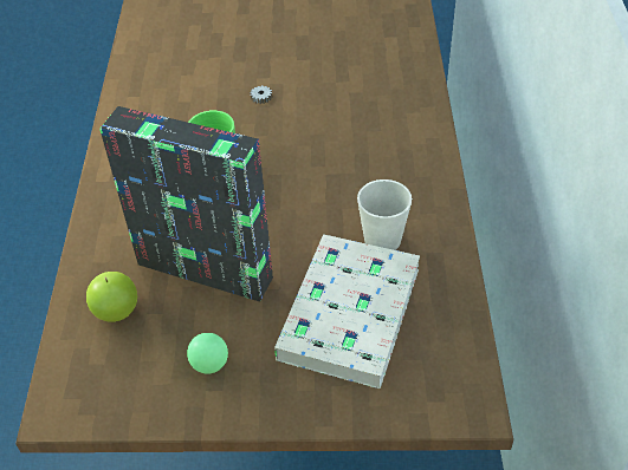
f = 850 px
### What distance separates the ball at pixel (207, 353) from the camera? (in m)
1.15

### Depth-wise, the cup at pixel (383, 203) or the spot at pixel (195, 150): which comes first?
spot at pixel (195, 150)

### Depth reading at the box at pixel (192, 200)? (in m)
1.16

